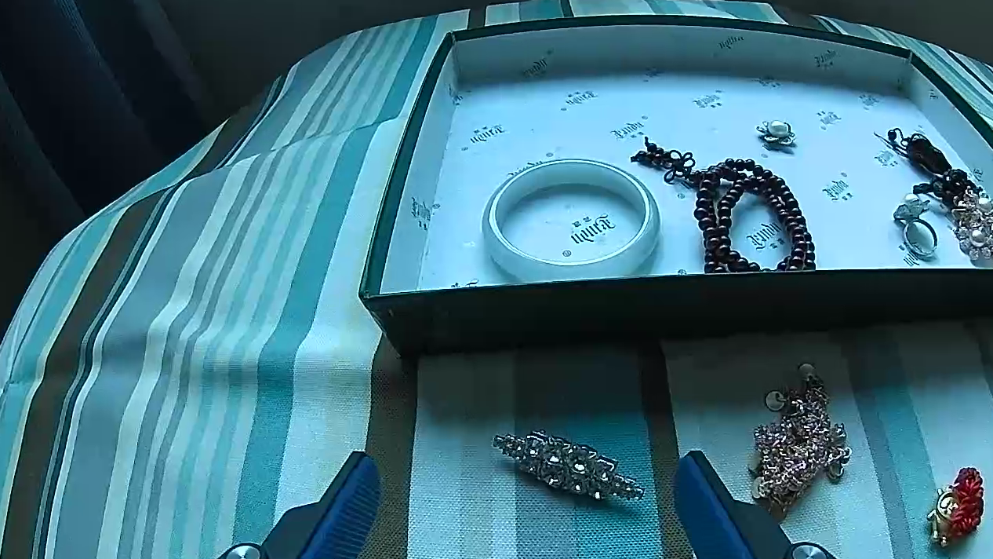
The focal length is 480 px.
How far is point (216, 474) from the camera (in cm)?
15.0
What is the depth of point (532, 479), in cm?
13.9
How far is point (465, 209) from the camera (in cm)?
20.5
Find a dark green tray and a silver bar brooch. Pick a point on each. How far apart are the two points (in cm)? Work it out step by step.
Dark green tray: pixel (716, 315), depth ≈ 14.2 cm
Silver bar brooch: pixel (569, 466), depth ≈ 13.2 cm
Difference in the image plane ≈ 6.4 cm
Depth difference = 14.2 − 13.2 = 1.0 cm
Total distance = √(difference in the image plane² + depth difference²) = √(6.4² + 1.0²) = 6.5 cm
